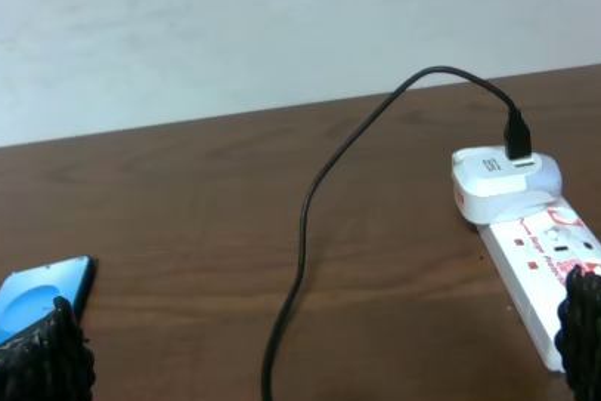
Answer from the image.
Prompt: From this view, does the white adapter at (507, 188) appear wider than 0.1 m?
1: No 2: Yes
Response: 1

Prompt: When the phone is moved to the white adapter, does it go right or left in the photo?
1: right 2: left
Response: 1

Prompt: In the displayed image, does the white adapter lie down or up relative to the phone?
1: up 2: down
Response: 1

